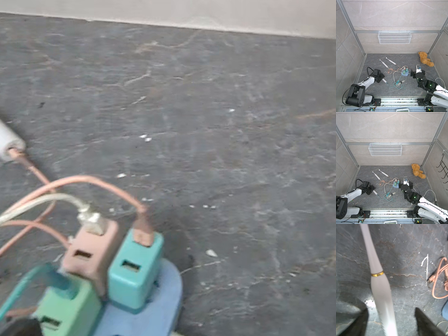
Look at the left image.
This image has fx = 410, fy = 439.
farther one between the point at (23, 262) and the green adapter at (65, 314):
The point at (23, 262)
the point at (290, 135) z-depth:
0.458 m
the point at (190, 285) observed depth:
0.365 m
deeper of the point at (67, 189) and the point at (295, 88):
The point at (295, 88)
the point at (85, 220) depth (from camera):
0.297 m
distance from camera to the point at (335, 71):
0.523 m
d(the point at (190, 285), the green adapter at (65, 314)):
0.118 m
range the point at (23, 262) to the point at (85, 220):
0.122 m
